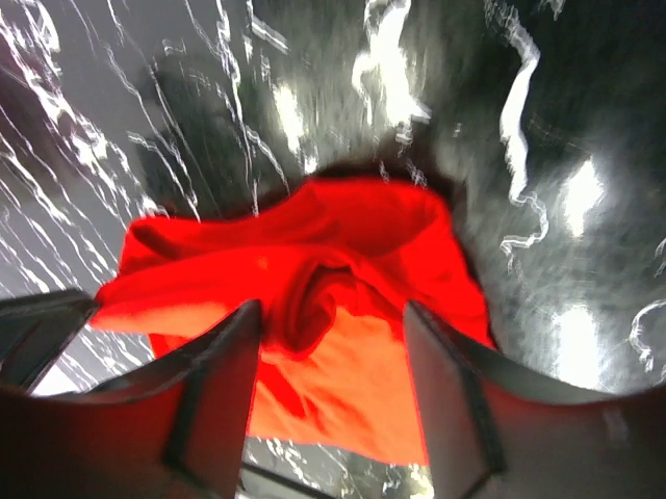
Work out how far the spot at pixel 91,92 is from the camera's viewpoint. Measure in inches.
Approx. 8.8 inches
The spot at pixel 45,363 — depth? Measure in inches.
Approx. 10.6 inches
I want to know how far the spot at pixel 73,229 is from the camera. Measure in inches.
Approx. 13.3 inches
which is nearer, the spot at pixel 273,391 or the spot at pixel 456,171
The spot at pixel 456,171
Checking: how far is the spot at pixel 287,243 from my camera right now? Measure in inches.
Approx. 7.9 inches
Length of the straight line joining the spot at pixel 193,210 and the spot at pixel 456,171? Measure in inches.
Approx. 6.4 inches
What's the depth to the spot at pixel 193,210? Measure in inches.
Approx. 9.8 inches
